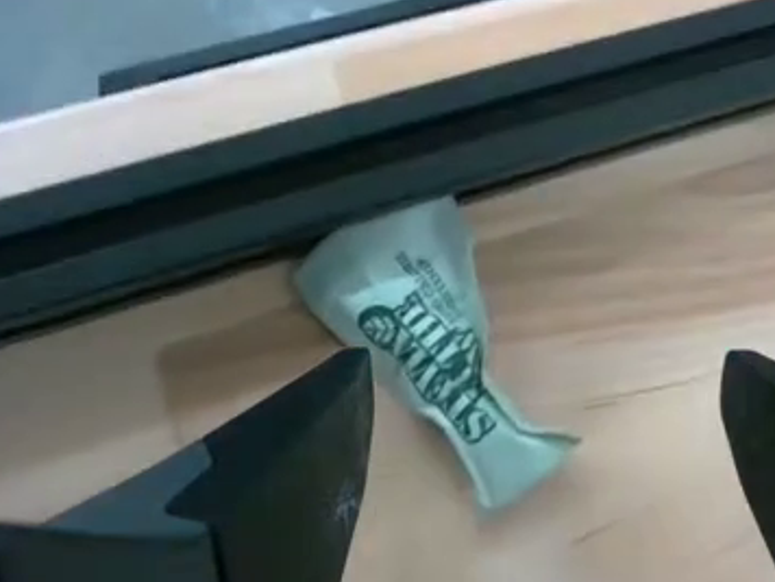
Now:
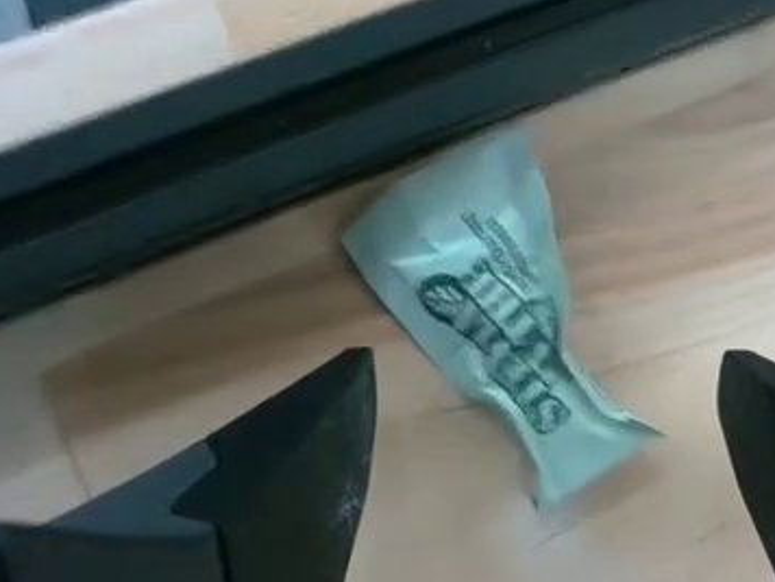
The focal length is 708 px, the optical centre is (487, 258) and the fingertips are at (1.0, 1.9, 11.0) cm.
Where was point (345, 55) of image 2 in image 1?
[415, 109]
